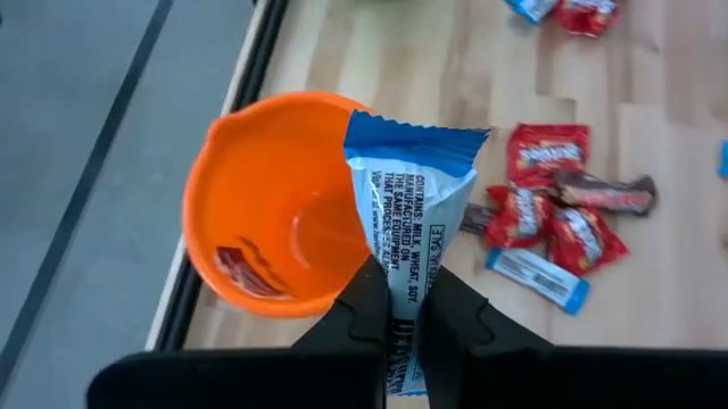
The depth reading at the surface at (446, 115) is 16.2 inches.
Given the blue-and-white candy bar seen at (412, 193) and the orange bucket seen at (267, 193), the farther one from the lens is the orange bucket.
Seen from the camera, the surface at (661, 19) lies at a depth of 16.2 inches.
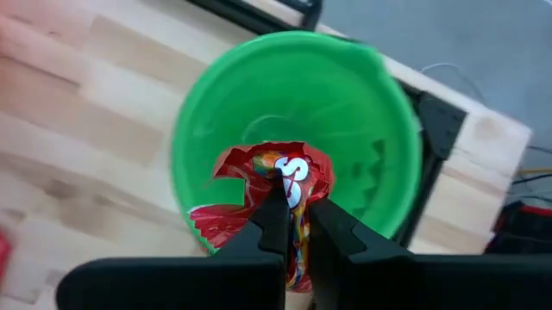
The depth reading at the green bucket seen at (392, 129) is 8.2 inches.
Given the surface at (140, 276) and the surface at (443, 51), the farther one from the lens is the surface at (443, 51).
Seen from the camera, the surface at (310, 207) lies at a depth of 3.4 inches.
